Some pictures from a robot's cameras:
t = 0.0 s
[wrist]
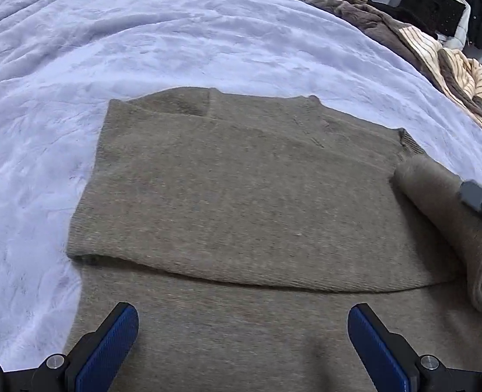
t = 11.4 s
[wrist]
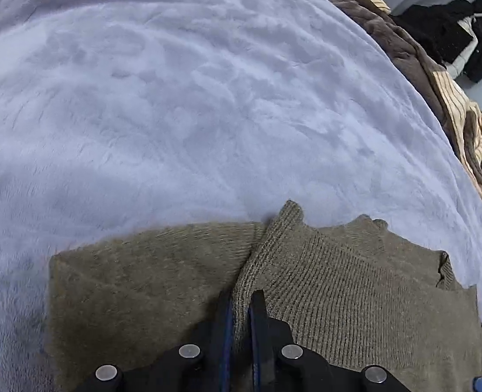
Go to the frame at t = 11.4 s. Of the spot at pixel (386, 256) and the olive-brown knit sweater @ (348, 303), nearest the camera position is the olive-brown knit sweater @ (348, 303).
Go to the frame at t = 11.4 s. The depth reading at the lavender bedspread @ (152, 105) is 14cm.
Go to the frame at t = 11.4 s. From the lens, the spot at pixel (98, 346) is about 8cm away.
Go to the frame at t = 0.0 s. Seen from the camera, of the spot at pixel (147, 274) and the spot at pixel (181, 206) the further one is the spot at pixel (181, 206).
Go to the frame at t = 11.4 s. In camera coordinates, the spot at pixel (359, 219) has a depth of 18cm.
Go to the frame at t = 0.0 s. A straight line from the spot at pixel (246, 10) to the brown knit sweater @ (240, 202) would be 45cm long.
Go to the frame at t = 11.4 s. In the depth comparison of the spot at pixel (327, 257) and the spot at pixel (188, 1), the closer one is the spot at pixel (327, 257).
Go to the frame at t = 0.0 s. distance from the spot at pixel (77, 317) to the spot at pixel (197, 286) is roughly 7cm
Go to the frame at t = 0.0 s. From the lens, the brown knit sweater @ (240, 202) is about 18cm away.
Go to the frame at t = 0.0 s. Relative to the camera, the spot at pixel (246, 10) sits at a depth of 44cm.
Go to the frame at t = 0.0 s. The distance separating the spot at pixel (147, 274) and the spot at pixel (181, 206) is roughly 5cm.
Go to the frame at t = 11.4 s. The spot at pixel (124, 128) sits 12cm from the camera.
